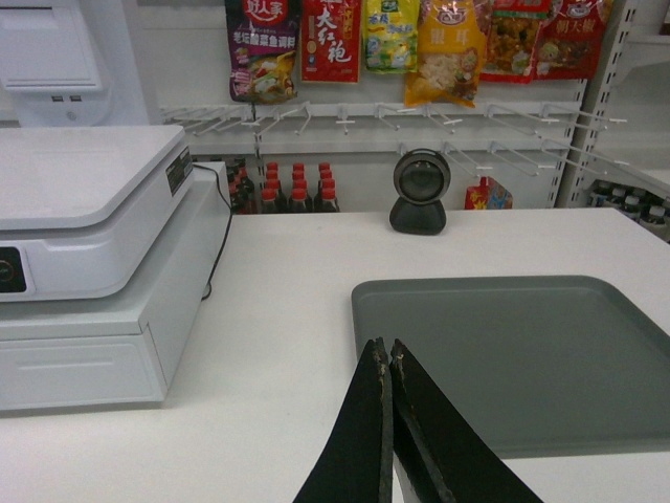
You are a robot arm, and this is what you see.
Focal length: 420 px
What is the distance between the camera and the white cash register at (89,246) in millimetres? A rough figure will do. About 320 millimetres
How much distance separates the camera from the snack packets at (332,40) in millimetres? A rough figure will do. About 986 millimetres
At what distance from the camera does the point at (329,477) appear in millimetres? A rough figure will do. About 63 millimetres
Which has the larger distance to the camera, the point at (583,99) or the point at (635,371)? The point at (583,99)
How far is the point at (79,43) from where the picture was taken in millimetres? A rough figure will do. About 522 millimetres
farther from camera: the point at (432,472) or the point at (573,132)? The point at (573,132)
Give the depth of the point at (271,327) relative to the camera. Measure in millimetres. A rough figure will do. About 498 millimetres
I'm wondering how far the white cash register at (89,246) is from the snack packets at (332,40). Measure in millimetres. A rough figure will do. About 849 millimetres
